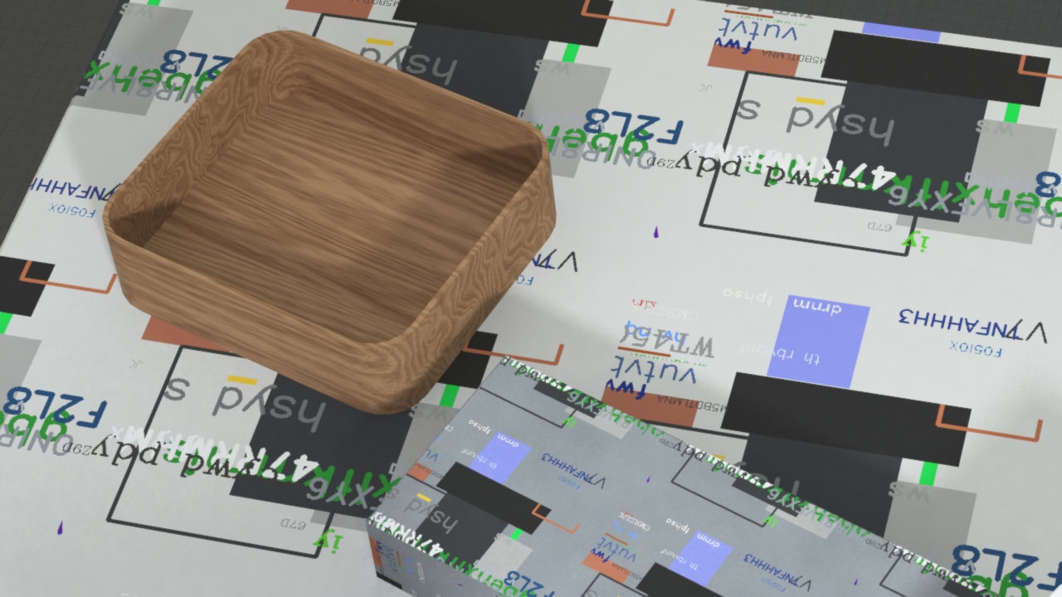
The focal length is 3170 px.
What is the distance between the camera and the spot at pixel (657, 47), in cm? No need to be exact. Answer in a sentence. The camera's distance to the spot at pixel (657, 47) comes out to 121 cm.
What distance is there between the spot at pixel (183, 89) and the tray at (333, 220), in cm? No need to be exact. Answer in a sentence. The direct distance between the spot at pixel (183, 89) and the tray at (333, 220) works out to 10 cm.
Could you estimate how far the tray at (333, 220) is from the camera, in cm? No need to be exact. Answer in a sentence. The distance from the camera to the tray at (333, 220) is 116 cm.
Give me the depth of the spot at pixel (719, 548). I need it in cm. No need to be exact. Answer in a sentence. The spot at pixel (719, 548) is at a depth of 101 cm.
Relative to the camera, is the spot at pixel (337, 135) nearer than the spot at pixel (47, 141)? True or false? true
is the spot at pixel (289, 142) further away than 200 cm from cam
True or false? false
